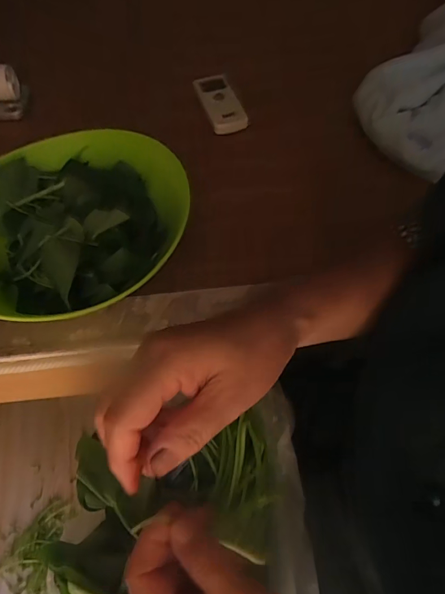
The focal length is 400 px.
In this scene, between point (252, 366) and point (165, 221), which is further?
point (165, 221)

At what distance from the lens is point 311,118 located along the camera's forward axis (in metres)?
0.693

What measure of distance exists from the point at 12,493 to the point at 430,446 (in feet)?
2.834

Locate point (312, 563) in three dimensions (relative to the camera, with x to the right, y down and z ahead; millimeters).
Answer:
(77, 233, 316)

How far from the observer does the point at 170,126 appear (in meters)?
0.704

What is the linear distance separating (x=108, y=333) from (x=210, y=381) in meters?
0.294

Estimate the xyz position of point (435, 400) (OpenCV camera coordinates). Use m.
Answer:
(0.138, 0.070, 0.260)

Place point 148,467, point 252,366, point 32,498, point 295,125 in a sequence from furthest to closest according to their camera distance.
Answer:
point 32,498, point 295,125, point 252,366, point 148,467

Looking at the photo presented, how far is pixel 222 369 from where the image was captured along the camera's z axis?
210 mm

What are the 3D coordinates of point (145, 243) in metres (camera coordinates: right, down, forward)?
(-0.096, -0.057, 0.502)

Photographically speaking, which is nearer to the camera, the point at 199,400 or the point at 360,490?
the point at 199,400

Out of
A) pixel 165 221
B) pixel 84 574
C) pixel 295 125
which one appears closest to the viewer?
pixel 84 574

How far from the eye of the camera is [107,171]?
0.547 m

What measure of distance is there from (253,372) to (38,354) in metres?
0.342

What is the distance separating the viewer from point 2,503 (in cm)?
77.2

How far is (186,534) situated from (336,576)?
0.194m

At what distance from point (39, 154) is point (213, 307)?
0.295m

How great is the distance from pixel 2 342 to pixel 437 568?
18.50 inches

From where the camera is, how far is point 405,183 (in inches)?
26.37

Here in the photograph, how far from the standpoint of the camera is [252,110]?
70.1cm

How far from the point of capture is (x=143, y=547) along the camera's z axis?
0.633 feet

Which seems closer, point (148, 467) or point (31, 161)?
point (148, 467)

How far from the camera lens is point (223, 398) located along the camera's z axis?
20.6cm
